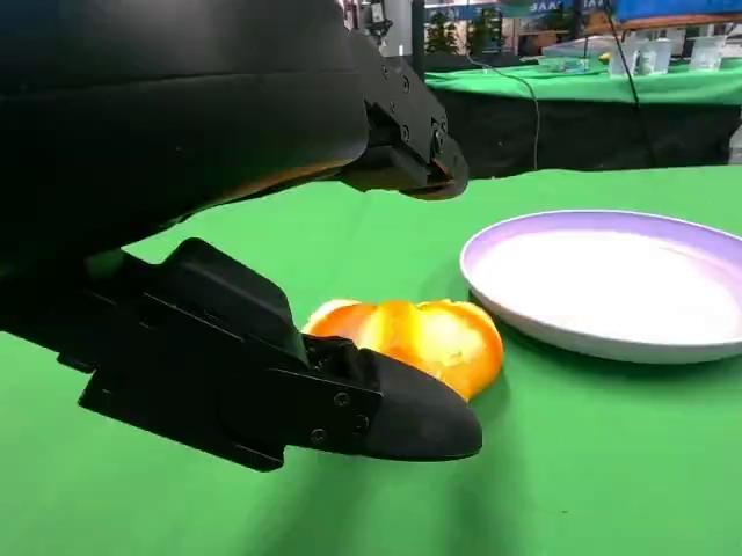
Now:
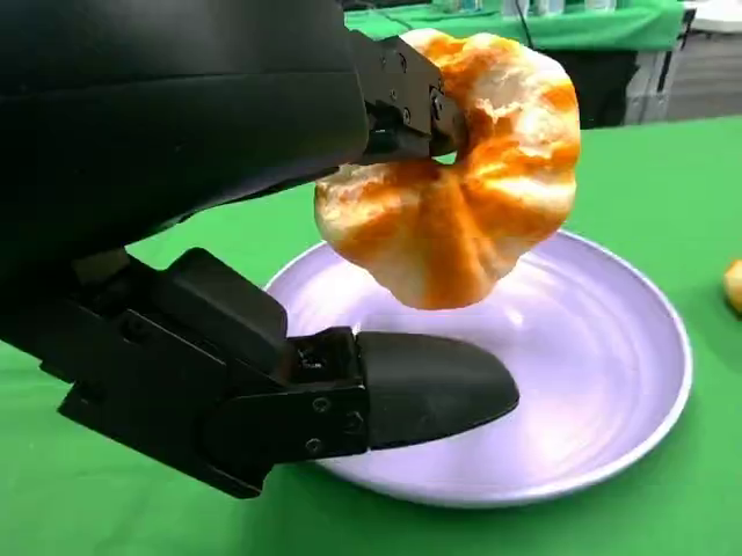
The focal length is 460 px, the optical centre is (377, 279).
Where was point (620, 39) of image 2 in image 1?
[723, 96]
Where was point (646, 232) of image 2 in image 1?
out of view
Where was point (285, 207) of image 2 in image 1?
[443, 211]
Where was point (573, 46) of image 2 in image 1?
[675, 101]
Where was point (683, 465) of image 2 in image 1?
out of view
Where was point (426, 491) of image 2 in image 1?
[627, 340]
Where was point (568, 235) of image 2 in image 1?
[698, 226]
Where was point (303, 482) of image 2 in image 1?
[520, 355]
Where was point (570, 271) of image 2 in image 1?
[700, 253]
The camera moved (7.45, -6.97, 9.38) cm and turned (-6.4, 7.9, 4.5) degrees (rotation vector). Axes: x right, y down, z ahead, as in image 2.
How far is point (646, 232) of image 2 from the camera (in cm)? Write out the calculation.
Match in image 1: out of view, so can't triangulate
Depth ≈ 31.0 cm
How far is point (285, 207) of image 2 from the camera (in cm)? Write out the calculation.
Match in image 1: (443, 211)
Lens distortion: small
Without the rotation = (443, 211) rotated by (6.4, -7.9, -4.5) degrees = (372, 156)
Disparity in x = 372 - 285 = 87 px
Pixels from centre = 372 - 377 = -5 px
Depth = (focal length · move right - pixels from centre · move ahead) / disparity = (460 · 7.45 - (-5) · 9.38) / 87 = (3427 - (-46.9)) / 87 = 3473.9 / 87 = 39.9 cm
